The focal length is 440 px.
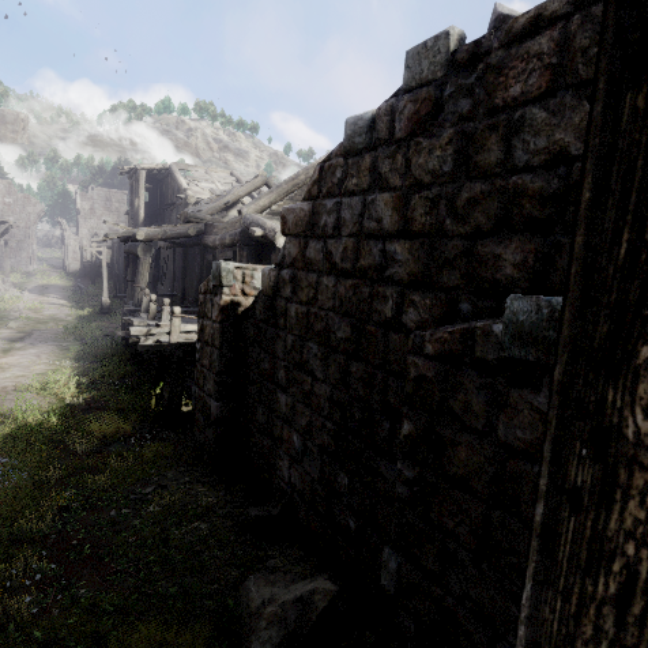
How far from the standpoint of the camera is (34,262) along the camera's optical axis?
2103 inches

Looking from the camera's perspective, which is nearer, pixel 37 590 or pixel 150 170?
pixel 37 590

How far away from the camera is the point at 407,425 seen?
3589 millimetres

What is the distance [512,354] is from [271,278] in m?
3.85

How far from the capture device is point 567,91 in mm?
2765

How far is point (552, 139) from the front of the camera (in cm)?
284

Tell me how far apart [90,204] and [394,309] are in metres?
62.7

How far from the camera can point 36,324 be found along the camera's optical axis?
24134mm

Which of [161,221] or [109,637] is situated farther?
[161,221]

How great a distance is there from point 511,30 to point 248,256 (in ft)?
31.7

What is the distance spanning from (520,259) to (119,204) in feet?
210

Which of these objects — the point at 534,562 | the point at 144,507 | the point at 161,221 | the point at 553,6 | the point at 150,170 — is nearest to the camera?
the point at 534,562

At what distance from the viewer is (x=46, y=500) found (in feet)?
19.8

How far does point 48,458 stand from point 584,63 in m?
8.98

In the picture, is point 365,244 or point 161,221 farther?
point 161,221

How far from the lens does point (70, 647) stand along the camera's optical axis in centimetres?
366

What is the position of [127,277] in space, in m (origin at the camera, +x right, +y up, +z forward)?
(-8.83, 2.07, 19.13)

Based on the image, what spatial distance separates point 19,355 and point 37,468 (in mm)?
10852

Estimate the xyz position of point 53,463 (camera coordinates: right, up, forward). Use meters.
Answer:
(-4.62, -2.38, 7.04)

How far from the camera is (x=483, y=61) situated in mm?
3293

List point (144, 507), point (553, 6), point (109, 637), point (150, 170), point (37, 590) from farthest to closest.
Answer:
point (150, 170) > point (144, 507) > point (37, 590) > point (109, 637) > point (553, 6)

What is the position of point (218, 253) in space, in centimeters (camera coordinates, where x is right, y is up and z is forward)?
(-355, 231, 1447)

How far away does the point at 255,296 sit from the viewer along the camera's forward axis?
23.7 ft
